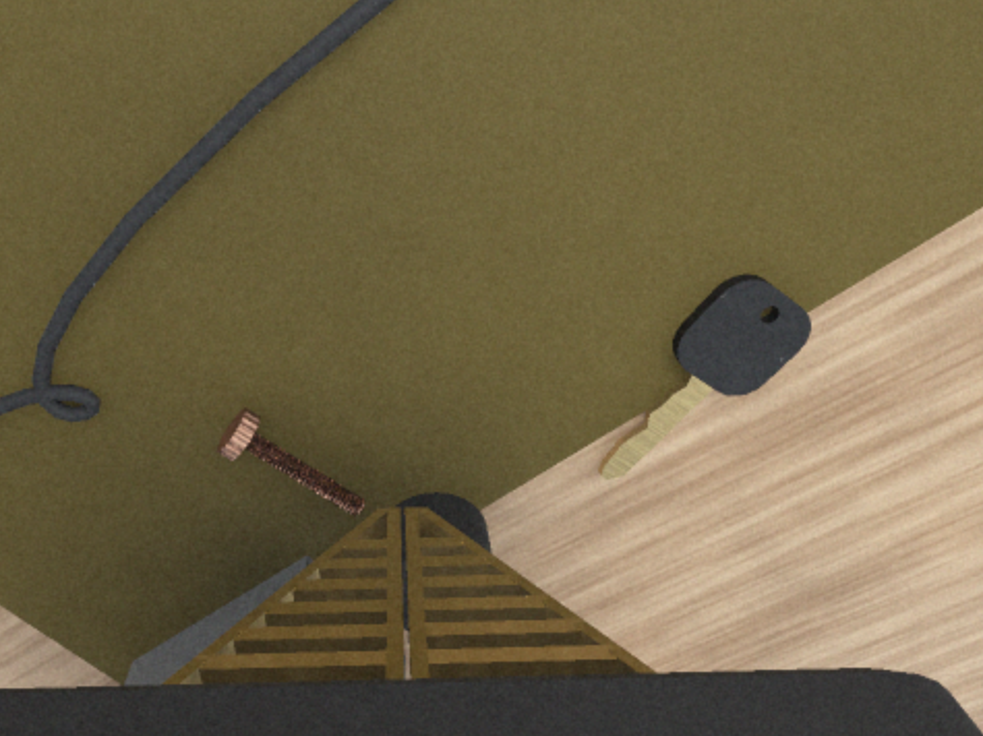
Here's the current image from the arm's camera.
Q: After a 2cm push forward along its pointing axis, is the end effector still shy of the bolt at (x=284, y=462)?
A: yes
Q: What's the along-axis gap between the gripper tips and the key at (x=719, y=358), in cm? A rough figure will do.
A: 4cm
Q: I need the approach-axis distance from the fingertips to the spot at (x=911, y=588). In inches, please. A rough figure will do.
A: 2in
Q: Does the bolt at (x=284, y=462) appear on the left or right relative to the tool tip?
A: left
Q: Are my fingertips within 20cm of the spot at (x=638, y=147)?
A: yes
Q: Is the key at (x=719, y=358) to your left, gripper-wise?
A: no
